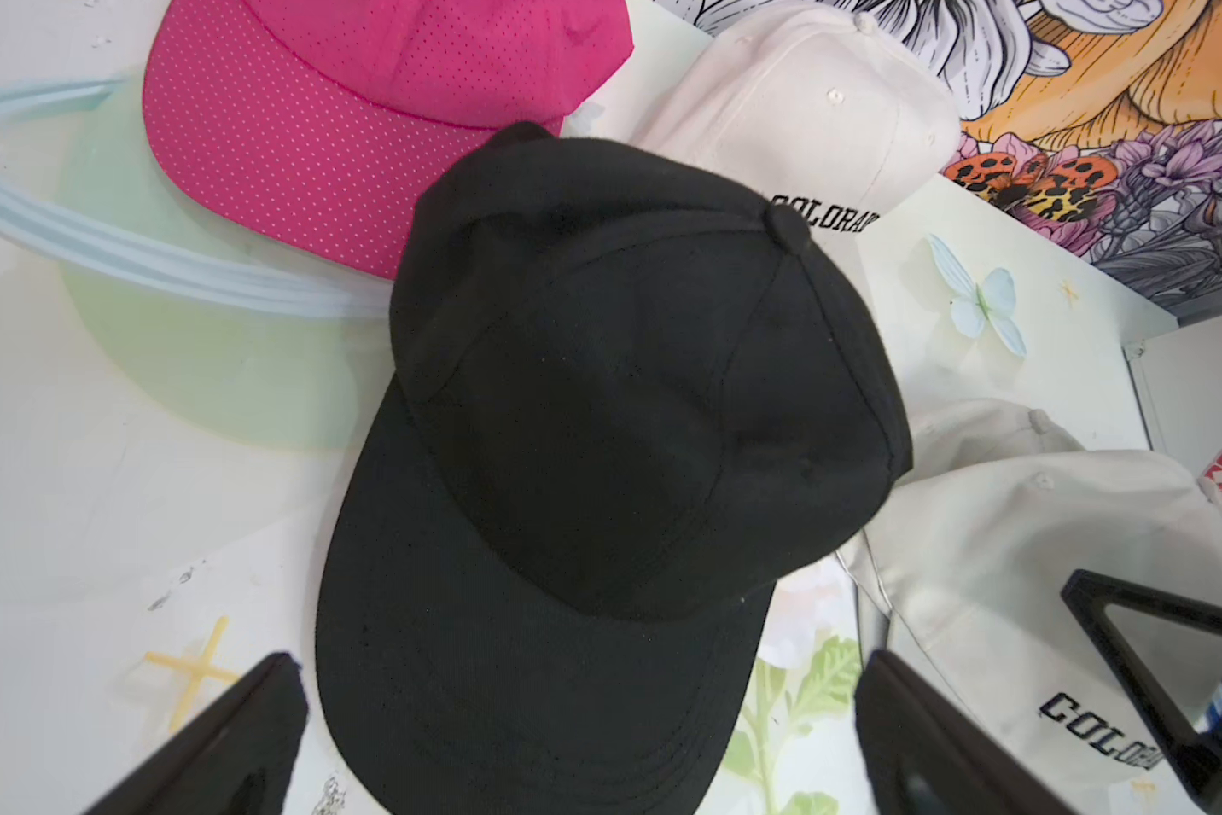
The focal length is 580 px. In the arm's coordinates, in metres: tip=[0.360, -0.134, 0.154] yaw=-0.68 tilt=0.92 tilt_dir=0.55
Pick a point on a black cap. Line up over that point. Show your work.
Black cap: at (635, 436)
Going straight down, the gripper lands at: (452, 646)
Gap right in the image ≈ 0.029 m
Gap up in the image ≈ 0.052 m
Image right, in the arm's axes = (cos(yaw), sin(yaw)) = (cos(-0.68), sin(-0.68)) = (0.778, -0.629)
Image up, in the arm's axes = (-sin(yaw), cos(yaw)) = (0.629, 0.778)
Move = gap right × image right + gap up × image up = 0.029 × (0.778, -0.629) + 0.052 × (0.629, 0.778) = (0.055, 0.022) m
Target = tip + move = (0.360, -0.134) + (0.055, 0.022) = (0.415, -0.112) m
Length of the move = √(0.055² + 0.022²) = 0.059 m
Lined up before the move (within 0.02 m)? 0.059 ≥ 0.02, so no
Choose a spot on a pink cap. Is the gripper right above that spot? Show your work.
Pink cap: at (396, 9)
Going straight down, the gripper lands at: (452, 646)
Gap right in the image ≈ -0.046 m
Gap up in the image ≈ 0.220 m
Image right, in the arm's axes = (cos(yaw), sin(yaw)) = (cos(-0.68), sin(-0.68)) = (0.778, -0.629)
Image up, in the arm's axes = (-sin(yaw), cos(yaw)) = (0.629, 0.778)
Move = gap right × image right + gap up × image up = -0.046 × (0.778, -0.629) + 0.220 × (0.629, 0.778) = (0.103, 0.200) m
Target = tip + move = (0.360, -0.134) + (0.103, 0.200) = (0.463, 0.066) m
Length of the move = √(0.103² + 0.200²) = 0.225 m
Lined up (within 0.02 m)? 0.225 ≥ 0.02, so no
